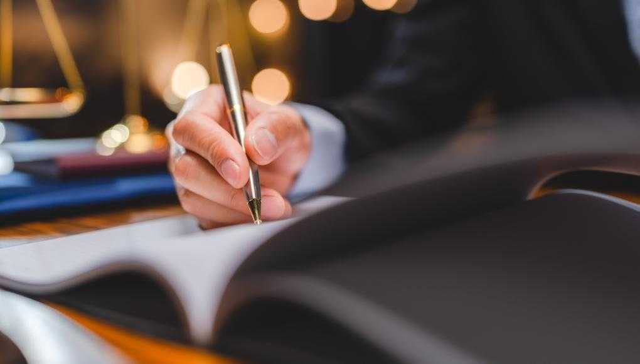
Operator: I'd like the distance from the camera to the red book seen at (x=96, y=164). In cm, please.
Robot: About 66.0 cm.
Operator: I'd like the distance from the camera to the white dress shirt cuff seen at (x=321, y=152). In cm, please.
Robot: About 65.6 cm.
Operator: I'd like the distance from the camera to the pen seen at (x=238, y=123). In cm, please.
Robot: About 52.9 cm.
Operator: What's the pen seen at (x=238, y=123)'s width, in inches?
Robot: My estimate is 0.4 in.
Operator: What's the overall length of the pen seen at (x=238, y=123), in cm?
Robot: Around 13.1 cm, longest side.
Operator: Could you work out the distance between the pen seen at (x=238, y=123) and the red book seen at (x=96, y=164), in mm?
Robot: ~194 mm
